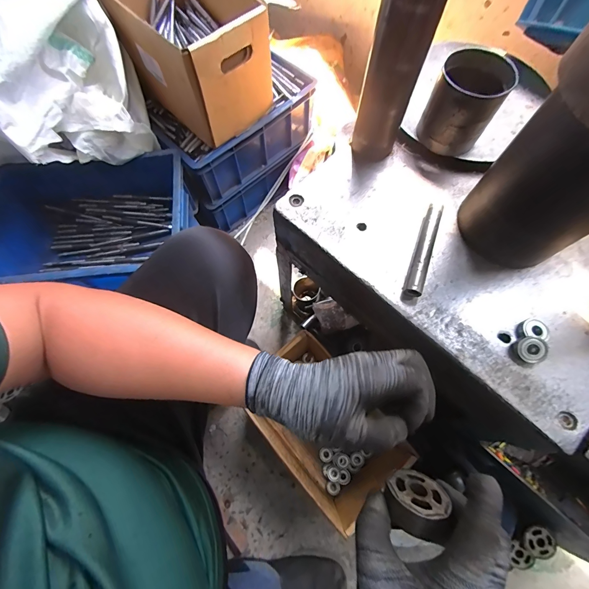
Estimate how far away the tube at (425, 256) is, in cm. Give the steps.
Edge pixels: (434, 204), (410, 297)
Actual span: about 12.7 cm
Span in pixels = sqrt((434 - 410)^2 + (297 - 204)^2) = 96 px
Focal length: about 300 px
Depth = focal length * actual span / span in pixels = 300 * 12.7 / 96 = 39.7 cm
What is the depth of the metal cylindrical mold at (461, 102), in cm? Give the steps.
Edge pixels: (495, 51), (427, 148)
Actual span: about 16.3 cm
Span in pixels = sqrt((495 - 427)^2 + (148 - 51)^2) = 118 px
Depth = focal length * actual span / span in pixels = 300 * 16.3 / 118 = 41.4 cm
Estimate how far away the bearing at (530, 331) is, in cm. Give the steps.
Edge pixels: (516, 329), (549, 332)
Actual span: about 4.0 cm
Span in pixels = sqrt((549 - 516)^2 + (332 - 329)^2) = 33 px
Depth = focal length * actual span / span in pixels = 300 * 4.0 / 33 = 36.4 cm
